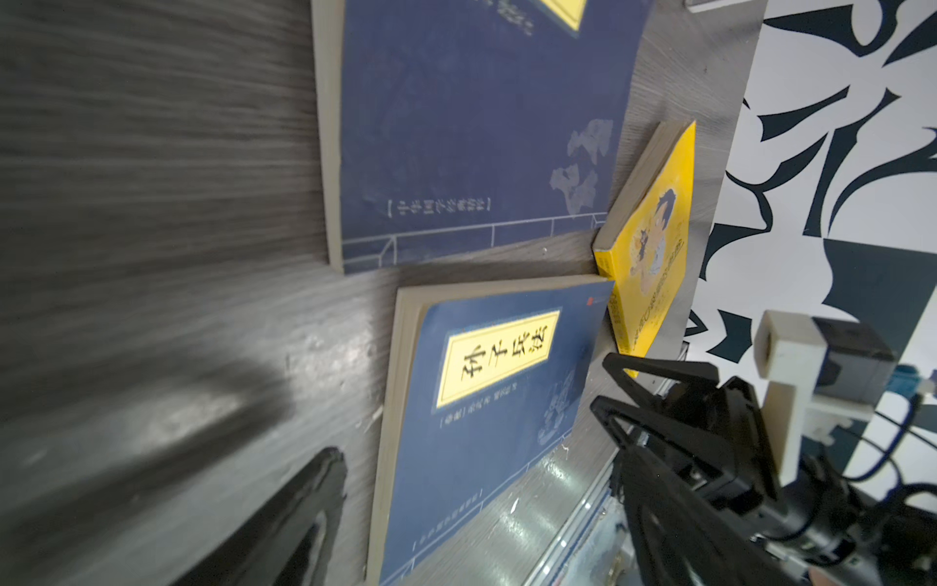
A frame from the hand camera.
the yellow book at pixel column 639, row 247 lateral offset from jaws (cm; positive means right) = 14
forward end effector travel left to the yellow label at pixel column 489, row 352 (cm) = 6
the yellow book at pixel column 639, row 247 approach depth from fingertips (cm) = 19
